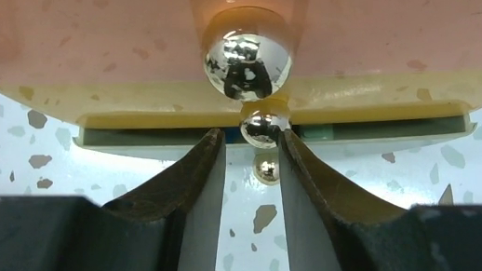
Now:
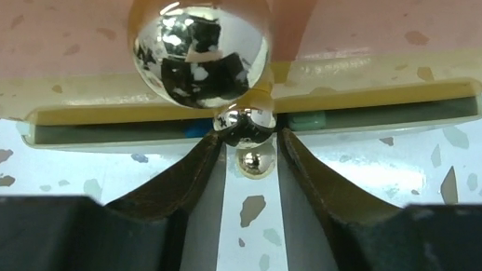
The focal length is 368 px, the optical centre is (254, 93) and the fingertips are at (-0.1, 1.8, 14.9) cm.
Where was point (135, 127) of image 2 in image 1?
[168, 133]
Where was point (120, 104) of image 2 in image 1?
[155, 112]
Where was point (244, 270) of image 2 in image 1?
out of view
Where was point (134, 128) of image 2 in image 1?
[167, 135]
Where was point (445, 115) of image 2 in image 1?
[438, 131]
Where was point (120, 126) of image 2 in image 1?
[156, 131]
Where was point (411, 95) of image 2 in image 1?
[409, 112]
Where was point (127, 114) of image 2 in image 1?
[160, 121]
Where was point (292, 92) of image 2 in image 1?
[306, 106]
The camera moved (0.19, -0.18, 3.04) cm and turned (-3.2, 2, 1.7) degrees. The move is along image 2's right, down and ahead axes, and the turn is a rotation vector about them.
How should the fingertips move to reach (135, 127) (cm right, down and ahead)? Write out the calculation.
Match in image 1: (168, 133)
Lens distortion: small
Without the rotation = (168, 133) rotated by (3.2, -2, -1.7) degrees = (156, 115)
Disparity in x = 156 - 135 = 21 px
Pixels from centre = 156 - 254 = -98 px
Depth = (focal length × move right - pixels from centre × move ahead) / disparity = (368 × 0.19 - (-98) × 3.04) / 21 = (69.92 - (-297.92)) / 21 = 367.84 / 21 = 17.5 cm
Right of the camera = (x - centre x) × depth / focal length = (135 - 254) × 17.5 / 368 = -5.7 cm
Down from the camera = (y - centre y) × depth / focal length = (127 - 93) × 17.5 / 368 = 1.6 cm
From the fingertips = (right, down, depth) - fingertips = (-5.7, 1.6, 17.5) - (-0.1, 1.8, 14.9) = (-5.6, -0.2, 2.6) cm
Between the fingers? no
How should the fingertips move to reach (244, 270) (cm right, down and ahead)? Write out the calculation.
Match in image 1: out of view, so can't triangulate
Depth ≈ 25.0 cm
Right of the camera ≈ -0.7 cm
Down from the camera ≈ 12.2 cm
From the fingertips = (right, down, depth) - fingertips = (-0.7, 12.2, 25.0) - (-0.1, 1.8, 14.9) = (-0.6, 10.4, 10.1) cm
Between the fingers? no
